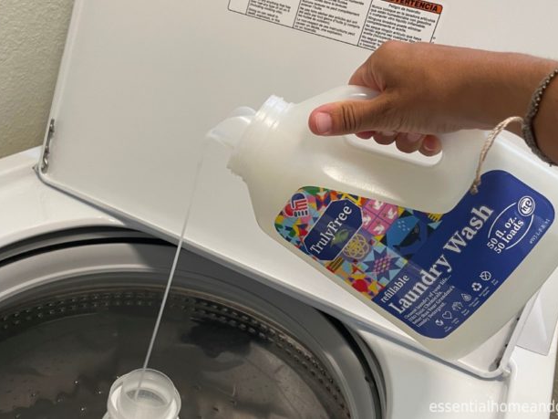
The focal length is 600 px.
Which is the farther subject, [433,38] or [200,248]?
[200,248]

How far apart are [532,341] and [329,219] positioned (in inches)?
15.1

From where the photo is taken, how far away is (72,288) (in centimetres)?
100

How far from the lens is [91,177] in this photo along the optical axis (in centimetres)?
98

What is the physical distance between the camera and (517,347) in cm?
84

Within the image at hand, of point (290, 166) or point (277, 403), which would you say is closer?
point (290, 166)

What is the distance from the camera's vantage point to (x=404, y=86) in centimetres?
60

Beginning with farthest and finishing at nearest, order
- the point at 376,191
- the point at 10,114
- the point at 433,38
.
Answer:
1. the point at 10,114
2. the point at 433,38
3. the point at 376,191

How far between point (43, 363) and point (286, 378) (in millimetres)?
386

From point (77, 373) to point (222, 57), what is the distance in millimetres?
531

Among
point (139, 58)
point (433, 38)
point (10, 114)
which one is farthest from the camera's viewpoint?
point (10, 114)

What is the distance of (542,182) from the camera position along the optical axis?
2.18ft

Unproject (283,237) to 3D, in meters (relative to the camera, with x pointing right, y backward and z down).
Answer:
(0.00, -0.71, 0.03)

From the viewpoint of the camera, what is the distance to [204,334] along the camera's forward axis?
1043 mm

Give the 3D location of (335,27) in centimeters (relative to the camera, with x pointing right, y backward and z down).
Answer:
(8, -81, -24)

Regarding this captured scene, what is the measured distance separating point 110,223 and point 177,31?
0.33 metres

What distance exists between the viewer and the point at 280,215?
686 mm

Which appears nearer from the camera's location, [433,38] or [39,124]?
[433,38]

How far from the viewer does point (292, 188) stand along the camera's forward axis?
66 cm

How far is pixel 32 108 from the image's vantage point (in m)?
1.20

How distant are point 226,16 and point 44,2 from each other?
0.45 m

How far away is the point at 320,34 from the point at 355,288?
0.35m

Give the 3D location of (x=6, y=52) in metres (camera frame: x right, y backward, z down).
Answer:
(-0.50, -1.08, -0.29)
